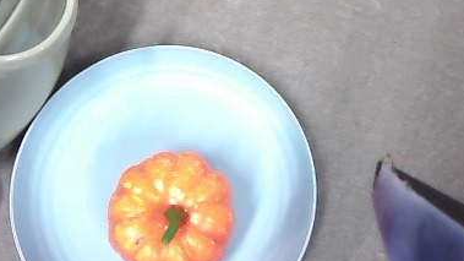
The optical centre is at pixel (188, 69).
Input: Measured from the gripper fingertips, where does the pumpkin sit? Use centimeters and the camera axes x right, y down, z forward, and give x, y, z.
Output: [-1.0, 5.9, 18.5]
